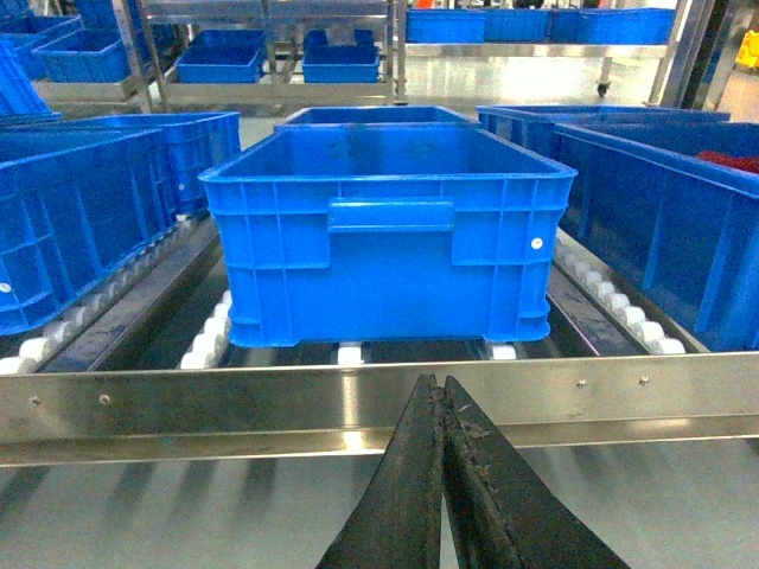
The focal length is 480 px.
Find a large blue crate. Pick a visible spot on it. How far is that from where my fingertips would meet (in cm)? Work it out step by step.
Where the fingertips would meet: at (430, 400), depth ≈ 10.1 cm
Large blue crate: at (370, 231), depth ≈ 38.7 cm
Forward = object depth − fingertip depth = 38.7 − 10.1 = 28.6 cm
Right of the fingertips ≈ -2.3 cm
Down from the fingertips ≈ -7.3 cm
Straight-line distance = √(forward² + right² + down²) = √(28.6² + (-2.3)² + (-7.3)²) = 29.6 cm
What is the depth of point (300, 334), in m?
0.451
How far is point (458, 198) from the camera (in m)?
0.391
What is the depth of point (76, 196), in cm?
55.2
